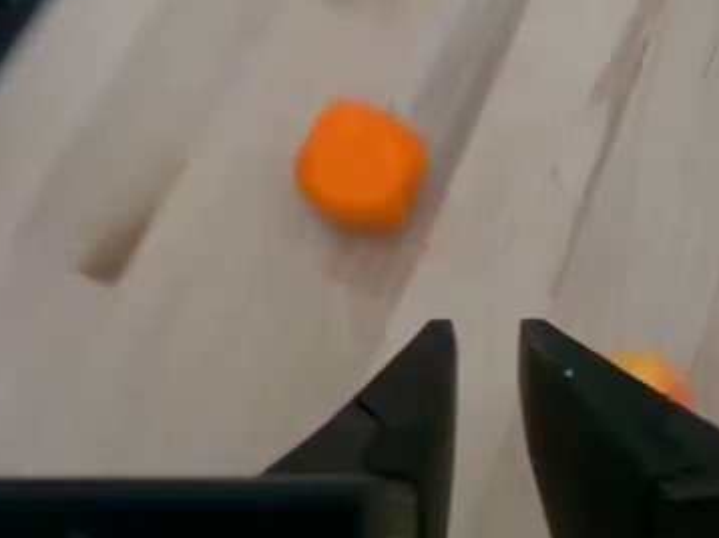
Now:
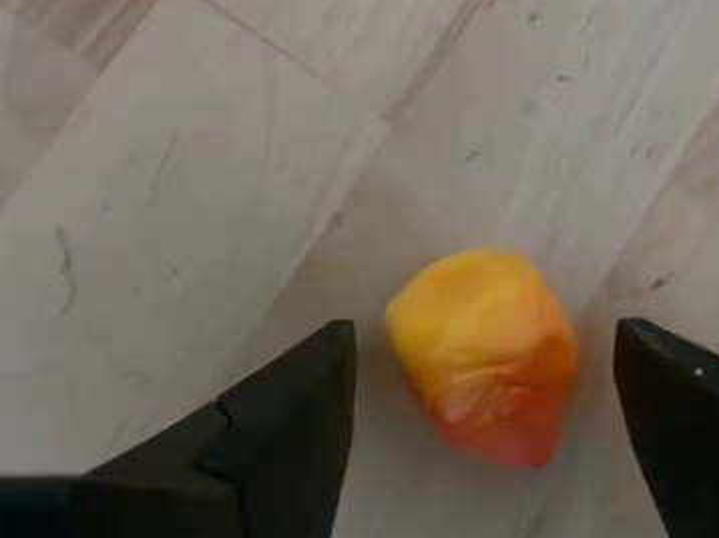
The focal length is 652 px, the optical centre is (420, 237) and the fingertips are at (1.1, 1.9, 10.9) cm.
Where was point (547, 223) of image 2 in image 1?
[653, 329]
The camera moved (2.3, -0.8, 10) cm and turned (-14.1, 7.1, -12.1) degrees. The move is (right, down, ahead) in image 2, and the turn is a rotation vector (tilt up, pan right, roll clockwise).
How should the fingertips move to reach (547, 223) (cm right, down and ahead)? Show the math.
In image 1: (653, 329)
Lens distortion: small
Corrected for the turn = (653, 329) rotated by (14.1, -7.1, 12.1) degrees = (557, 205)
Disparity in y = 205 − 223 = -18 px
Pixels from centre = 205 − 237 = -32 px
Depth = (focal length × move down − pixels from centre × move ahead) / disparity = (652 × (-0.8) − (-32) × 10) / (-18) = (-521.6 − (-320)) / (-18) = -201.6 / (-18) = 11.2 cm
Right of the camera = (x − centre x) × depth / focal length = (547 − 420) × 11.2 / 652 = 2.2 cm
Down from the camera = (y − centre y) × depth / focal length = (223 − 237) × 11.2 / 652 = -0.2 cm
Offset = (right, down, depth) − fingertips = (2.2, -0.2, 11.2) − (1.1, 1.9, 10.9) = (1.1, -2.1, 0.3) cm
Would closing now pinch that exact spot? no
